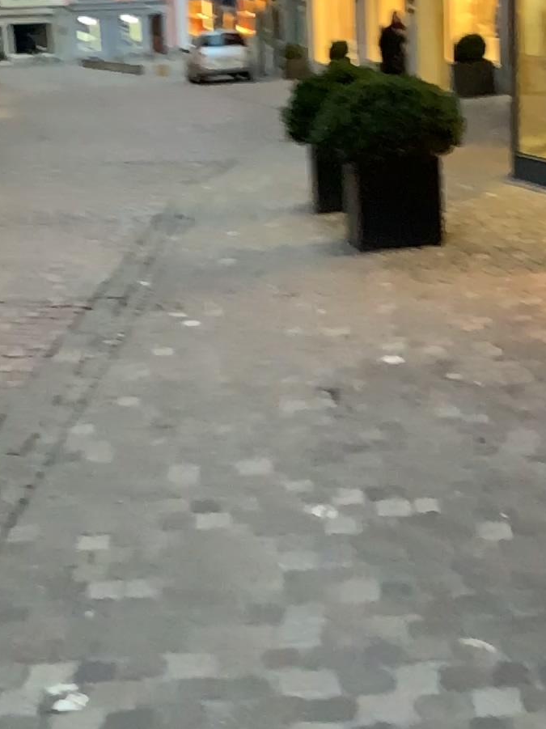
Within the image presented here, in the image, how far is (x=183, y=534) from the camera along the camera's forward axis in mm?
3350

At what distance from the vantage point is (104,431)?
425 cm

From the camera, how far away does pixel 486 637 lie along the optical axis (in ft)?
8.81

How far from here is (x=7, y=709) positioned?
2.55 m

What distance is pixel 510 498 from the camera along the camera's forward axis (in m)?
3.43

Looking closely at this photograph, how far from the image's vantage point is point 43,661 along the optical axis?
8.95 feet

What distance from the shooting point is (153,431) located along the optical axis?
166 inches

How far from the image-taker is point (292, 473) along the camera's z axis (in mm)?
3742

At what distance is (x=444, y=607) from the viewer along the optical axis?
284 cm
